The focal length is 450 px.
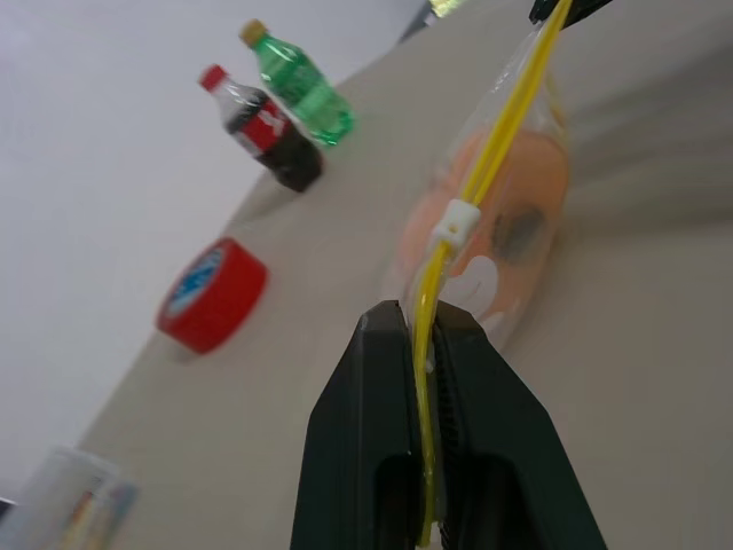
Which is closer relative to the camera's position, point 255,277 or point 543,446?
point 543,446

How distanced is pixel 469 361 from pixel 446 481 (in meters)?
0.017

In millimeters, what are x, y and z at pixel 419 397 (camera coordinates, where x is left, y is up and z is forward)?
(-8, -19, 71)

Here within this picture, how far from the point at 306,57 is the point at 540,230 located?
40.5 centimetres

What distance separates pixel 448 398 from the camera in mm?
65

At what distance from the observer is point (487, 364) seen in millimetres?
69

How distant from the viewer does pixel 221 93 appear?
1.425ft

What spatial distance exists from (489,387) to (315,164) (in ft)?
1.486

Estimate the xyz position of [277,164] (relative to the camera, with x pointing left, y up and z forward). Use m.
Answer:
(0.092, 0.118, 0.472)

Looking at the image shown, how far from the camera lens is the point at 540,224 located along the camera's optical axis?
17.1 centimetres

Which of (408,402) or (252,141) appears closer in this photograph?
(408,402)

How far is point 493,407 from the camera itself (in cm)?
6.2

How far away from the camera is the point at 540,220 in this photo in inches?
6.72

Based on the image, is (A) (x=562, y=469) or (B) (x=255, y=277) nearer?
(A) (x=562, y=469)

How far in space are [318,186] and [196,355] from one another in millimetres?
215

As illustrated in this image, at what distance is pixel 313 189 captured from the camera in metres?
0.495

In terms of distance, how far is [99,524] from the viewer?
30.5 cm

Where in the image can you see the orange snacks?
[505,218]
